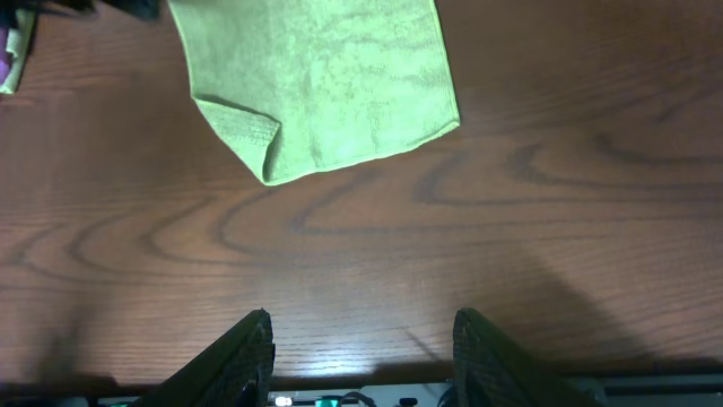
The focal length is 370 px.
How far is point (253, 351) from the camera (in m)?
0.079
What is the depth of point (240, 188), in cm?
41.7
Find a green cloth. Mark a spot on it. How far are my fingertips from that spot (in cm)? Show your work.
Where the fingertips would meet: pixel (357, 336), depth ~ 9.5 cm
Green cloth: pixel (322, 91), depth ~ 41.1 cm
Ahead = object depth - fingertip depth = 41.1 - 9.5 = 31.6 cm
Right of the fingertips ~ -4.0 cm
Down from the fingertips ~ -15.9 cm
Distance = sqrt(ahead**2 + right**2 + down**2) = sqrt(31.6**2 + (-4.0)**2 + (-15.9)**2) = 35.6 cm
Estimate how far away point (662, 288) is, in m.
0.310
